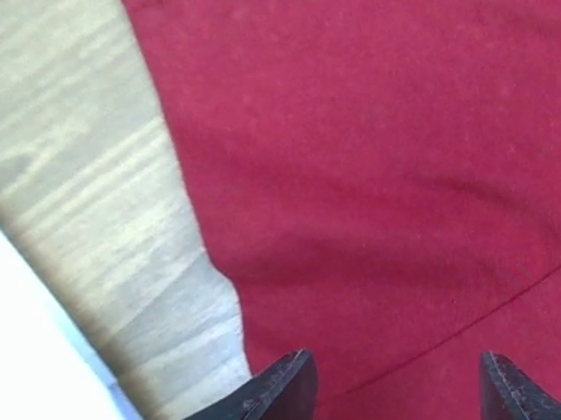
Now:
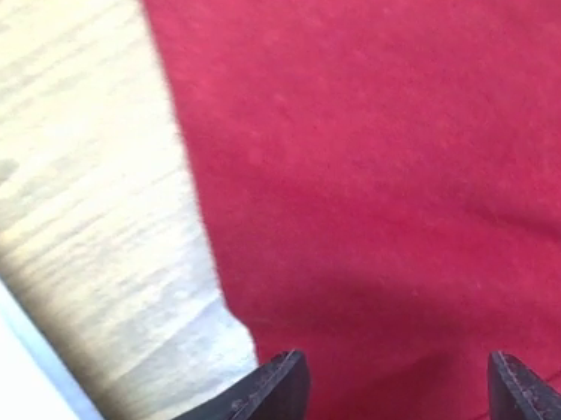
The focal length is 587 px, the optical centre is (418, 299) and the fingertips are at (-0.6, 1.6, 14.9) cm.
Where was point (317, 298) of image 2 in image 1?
[285, 252]
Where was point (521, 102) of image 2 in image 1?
[442, 88]
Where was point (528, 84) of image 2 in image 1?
[447, 73]
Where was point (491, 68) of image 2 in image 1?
[415, 62]
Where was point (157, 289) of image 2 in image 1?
[146, 254]
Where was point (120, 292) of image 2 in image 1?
[116, 259]
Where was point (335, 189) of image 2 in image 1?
[296, 167]
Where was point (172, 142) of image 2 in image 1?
[155, 135]
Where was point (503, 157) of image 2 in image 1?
[431, 133]
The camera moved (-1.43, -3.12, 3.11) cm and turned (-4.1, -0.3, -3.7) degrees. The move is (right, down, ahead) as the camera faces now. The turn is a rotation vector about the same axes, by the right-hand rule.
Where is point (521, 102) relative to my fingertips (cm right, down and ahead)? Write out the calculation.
In image 1: (442, 88)
Lens distortion: small
Corrected for the turn = (442, 88) rotated by (4.1, 0.3, 3.7) degrees = (461, 41)
Shift in y = 41 − 102 = -61 px
Pixels from centre = 41 − 299 = -258 px
Depth = (focal length × move down − pixels from centre × move ahead) ÷ shift = (587 × (-3.12) − (-258) × 3.11) ÷ (-61) = (-1831.44 − (-802.38)) ÷ (-61) = -1029.06 ÷ (-61) = 16.9 cm
Right of the camera = (x − centre x) × depth ÷ focal length = (521 − 418) × 16.9 ÷ 587 = 3.0 cm
Down from the camera = (y − centre y) × depth ÷ focal length = (102 − 299) × 16.9 ÷ 587 = -5.7 cm
Offset = (right, down, depth) − fingertips = (3.0, -5.7, 16.9) − (-0.6, 1.6, 14.9) = (3.6, -7.3, 2.0) cm
Between the fingers? no
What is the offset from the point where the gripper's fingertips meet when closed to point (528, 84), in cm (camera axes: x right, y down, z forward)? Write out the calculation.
In image 1: (447, 73)
Lens distortion: small
Corrected for the turn = (447, 73) rotated by (4.1, 0.3, 3.7) degrees = (467, 26)
Shift in x = 467 − 528 = -61 px
Pixels from centre = 467 − 418 = 49 px
Depth = (focal length × move right − pixels from centre × move ahead) ÷ shift = (587 × (-1.43) − 49 × 3.11) ÷ (-61) = (-839.41 − 152.39) ÷ (-61) = -991.8 ÷ (-61) = 16.3 cm
Right of the camera = (x − centre x) × depth ÷ focal length = (528 − 418) × 16.3 ÷ 587 = 3.1 cm
Down from the camera = (y − centre y) × depth ÷ focal length = (84 − 299) × 16.3 ÷ 587 = -6.0 cm
Offset = (right, down, depth) − fingertips = (3.1, -6.0, 16.3) − (-0.6, 1.6, 14.9) = (3.7, -7.6, 1.4) cm
Between the fingers? no
